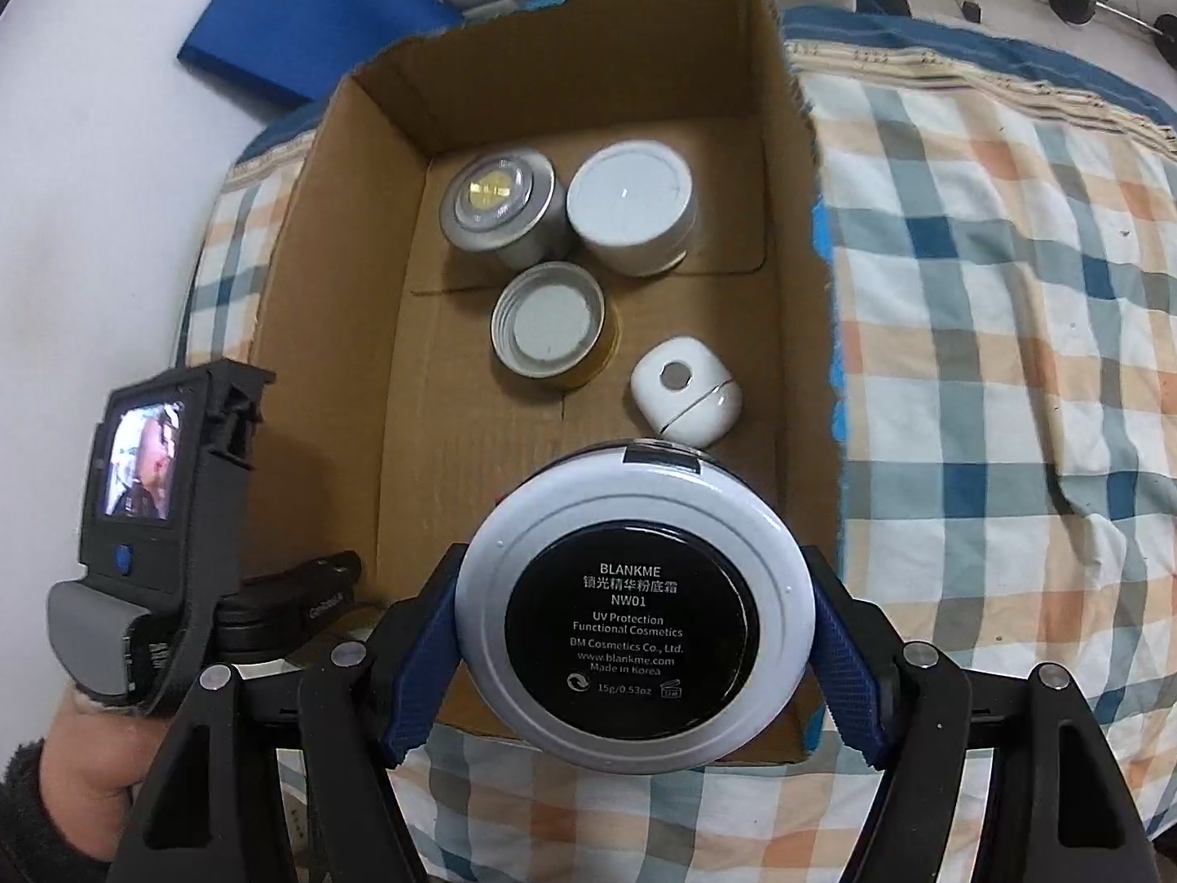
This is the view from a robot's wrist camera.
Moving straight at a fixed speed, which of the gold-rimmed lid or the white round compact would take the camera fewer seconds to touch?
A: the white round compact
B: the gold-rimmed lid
A
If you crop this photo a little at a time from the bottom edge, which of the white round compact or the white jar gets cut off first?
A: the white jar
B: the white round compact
B
